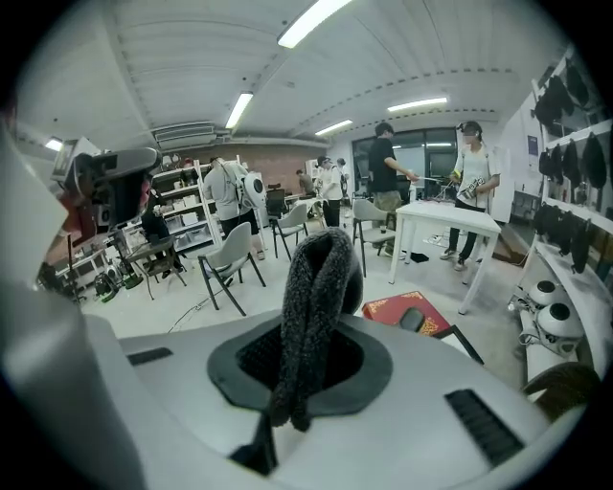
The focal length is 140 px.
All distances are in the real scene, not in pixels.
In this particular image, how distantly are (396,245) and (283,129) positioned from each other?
15.207ft

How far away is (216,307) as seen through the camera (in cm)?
123.8

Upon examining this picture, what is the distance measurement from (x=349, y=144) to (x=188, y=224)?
5648 millimetres

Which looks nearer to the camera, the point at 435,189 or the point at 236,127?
the point at 236,127

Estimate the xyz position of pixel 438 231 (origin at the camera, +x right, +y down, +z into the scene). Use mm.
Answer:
(2700, -168, 2318)

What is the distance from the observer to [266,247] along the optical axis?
2640 mm

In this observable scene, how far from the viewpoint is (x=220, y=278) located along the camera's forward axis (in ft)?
3.404

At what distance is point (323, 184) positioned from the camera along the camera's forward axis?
106.80 inches

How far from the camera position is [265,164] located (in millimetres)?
4129

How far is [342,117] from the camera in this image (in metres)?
3.178

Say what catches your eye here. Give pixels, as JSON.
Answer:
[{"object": "grey fuzzy cloth", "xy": [311, 286]}]

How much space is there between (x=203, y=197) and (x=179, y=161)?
104.2cm

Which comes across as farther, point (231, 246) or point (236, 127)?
point (236, 127)

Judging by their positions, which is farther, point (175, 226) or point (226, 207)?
point (175, 226)

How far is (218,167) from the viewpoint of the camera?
5.105 feet

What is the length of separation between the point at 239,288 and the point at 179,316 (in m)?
0.756

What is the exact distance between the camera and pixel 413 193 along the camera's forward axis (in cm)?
340.8

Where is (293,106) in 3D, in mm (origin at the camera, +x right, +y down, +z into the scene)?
(-269, -3020, 2580)
